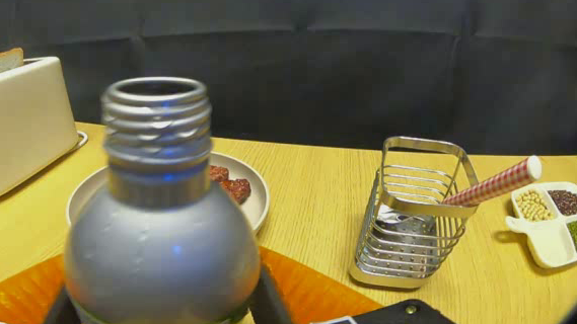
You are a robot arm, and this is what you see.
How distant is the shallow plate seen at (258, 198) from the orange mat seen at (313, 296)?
226 millimetres
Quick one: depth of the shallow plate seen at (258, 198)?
339 millimetres
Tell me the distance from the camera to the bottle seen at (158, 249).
84 millimetres
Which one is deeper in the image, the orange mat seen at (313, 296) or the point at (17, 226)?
the point at (17, 226)
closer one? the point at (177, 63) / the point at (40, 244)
the point at (40, 244)
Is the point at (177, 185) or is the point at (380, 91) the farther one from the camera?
the point at (380, 91)
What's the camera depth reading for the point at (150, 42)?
527 millimetres
